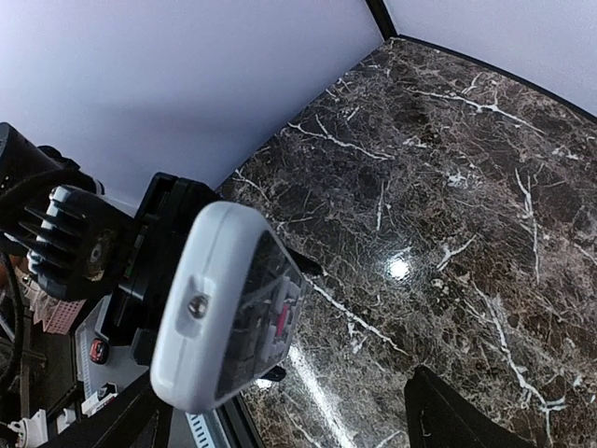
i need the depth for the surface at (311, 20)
Somewhere near 61.3 cm.
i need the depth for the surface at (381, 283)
Somewhere near 42.0 cm.
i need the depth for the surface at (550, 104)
Somewhere near 38.0 cm.
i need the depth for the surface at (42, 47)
Somewhere near 40.2 cm.
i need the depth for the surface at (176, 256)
Somewhere near 16.1 cm.
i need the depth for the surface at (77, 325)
Somewhere near 81.9 cm.
